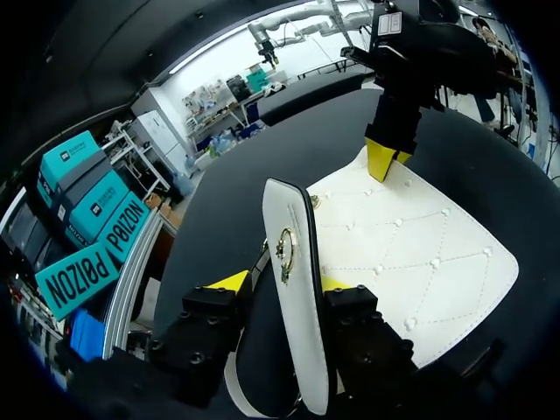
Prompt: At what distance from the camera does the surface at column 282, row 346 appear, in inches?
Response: That's 5 in.

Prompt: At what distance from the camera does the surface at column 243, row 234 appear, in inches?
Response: That's 11 in.

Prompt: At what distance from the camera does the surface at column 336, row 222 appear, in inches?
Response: That's 7 in.

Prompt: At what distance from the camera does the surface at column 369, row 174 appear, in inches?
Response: That's 7 in.

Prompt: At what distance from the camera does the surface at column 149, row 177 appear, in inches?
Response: That's 111 in.

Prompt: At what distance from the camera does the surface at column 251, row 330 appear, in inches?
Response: That's 6 in.

